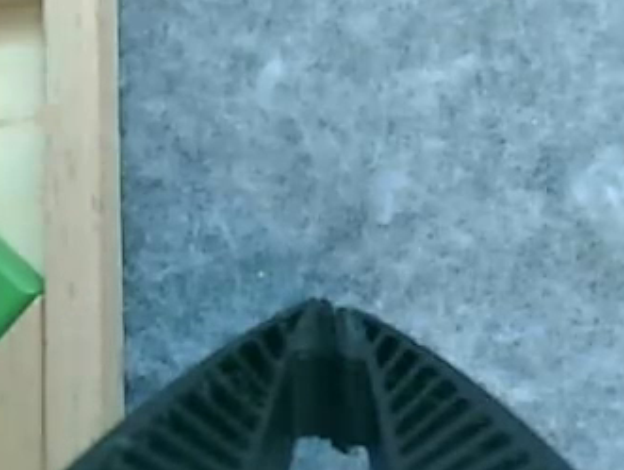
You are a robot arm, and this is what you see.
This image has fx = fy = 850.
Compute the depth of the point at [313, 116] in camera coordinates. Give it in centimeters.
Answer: ~14.2 centimeters.
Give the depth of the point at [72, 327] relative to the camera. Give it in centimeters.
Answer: ~13.7 centimeters.
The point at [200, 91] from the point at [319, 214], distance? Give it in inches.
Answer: ~1.2 inches.
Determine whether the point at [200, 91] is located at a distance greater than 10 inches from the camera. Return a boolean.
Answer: False
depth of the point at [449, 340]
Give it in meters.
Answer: ~0.136 meters.
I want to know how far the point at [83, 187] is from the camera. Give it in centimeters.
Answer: ~13.9 centimeters.
